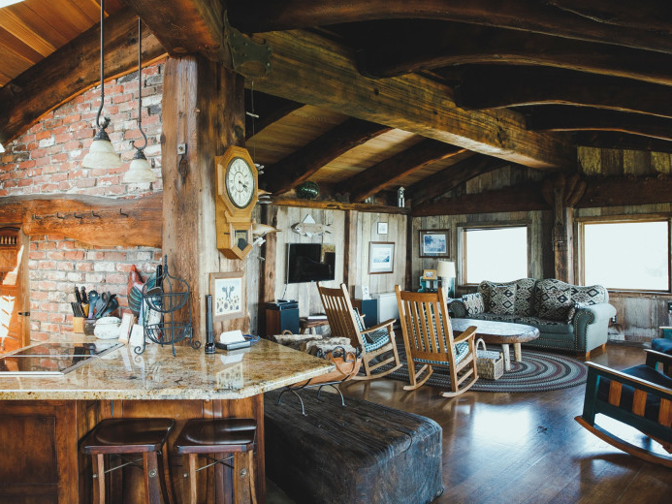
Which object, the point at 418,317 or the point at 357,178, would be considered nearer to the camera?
the point at 418,317

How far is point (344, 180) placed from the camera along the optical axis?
25.1 feet

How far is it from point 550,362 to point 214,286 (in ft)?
14.7

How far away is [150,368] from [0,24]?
251 centimetres

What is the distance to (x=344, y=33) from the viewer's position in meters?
3.53

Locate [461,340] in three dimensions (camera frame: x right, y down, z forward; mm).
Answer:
(1144, 812, 4347)

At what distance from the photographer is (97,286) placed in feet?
10.8

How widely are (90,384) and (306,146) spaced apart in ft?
14.8

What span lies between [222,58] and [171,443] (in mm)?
2037

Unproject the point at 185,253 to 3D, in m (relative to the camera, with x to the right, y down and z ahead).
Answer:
(-0.84, 0.01, 2.62)

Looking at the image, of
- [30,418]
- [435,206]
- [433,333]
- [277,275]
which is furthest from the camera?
[435,206]

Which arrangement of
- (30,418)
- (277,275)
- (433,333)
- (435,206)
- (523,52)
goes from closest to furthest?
(30,418) < (523,52) < (433,333) < (277,275) < (435,206)

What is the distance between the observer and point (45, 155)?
11.7 feet

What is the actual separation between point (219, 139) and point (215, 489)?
72.5 inches

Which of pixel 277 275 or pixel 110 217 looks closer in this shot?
pixel 110 217

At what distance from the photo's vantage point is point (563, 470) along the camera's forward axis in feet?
9.64

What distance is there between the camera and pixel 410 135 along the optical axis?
6.42 m

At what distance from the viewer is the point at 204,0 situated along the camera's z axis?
2165mm

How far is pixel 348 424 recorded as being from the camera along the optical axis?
2560 millimetres

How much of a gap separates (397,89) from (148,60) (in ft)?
6.70

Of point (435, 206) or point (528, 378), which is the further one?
point (435, 206)

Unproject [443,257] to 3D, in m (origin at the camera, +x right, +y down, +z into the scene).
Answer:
(1.94, 0.10, 8.56)

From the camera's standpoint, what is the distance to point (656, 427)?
2.93m
